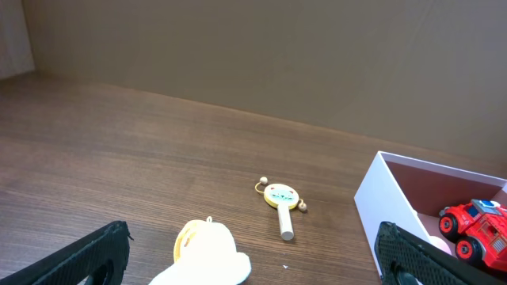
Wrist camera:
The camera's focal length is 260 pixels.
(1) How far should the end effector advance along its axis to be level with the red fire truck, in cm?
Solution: Looking down the gripper's axis, the fingertips are behind the red fire truck by 18.4 cm.
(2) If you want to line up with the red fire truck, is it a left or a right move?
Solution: The red fire truck lies to the gripper's right.
